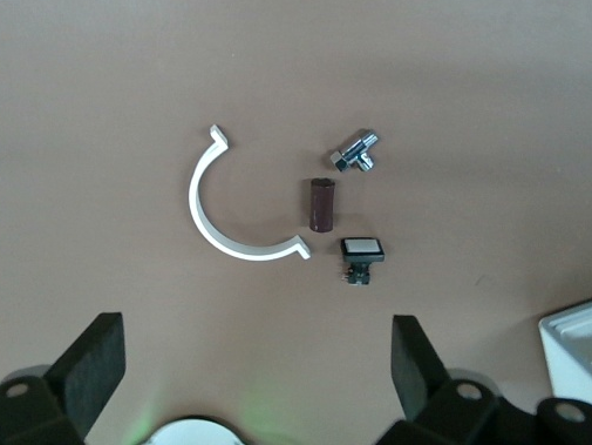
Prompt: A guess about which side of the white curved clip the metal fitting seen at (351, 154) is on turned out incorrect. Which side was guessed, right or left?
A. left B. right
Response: A

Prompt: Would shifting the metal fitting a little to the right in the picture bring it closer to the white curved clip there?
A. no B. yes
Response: A

